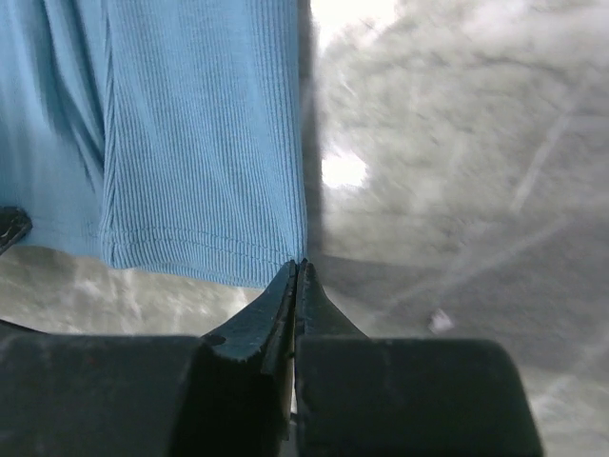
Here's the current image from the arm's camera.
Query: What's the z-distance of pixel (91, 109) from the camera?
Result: 15.6 centimeters.
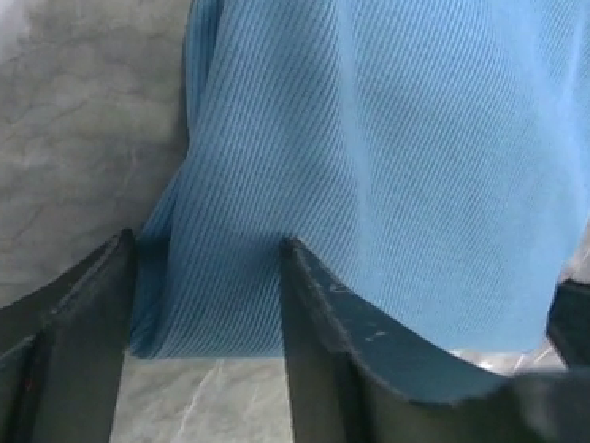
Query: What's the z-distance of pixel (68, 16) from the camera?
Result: 12.2 centimeters.
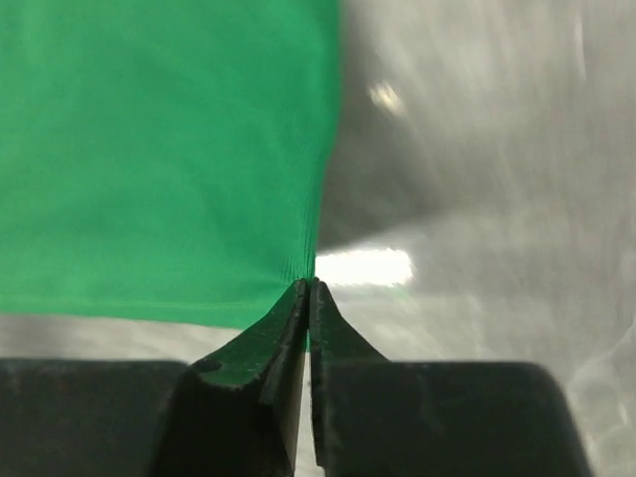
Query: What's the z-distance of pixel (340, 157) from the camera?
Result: 25.6 centimeters.
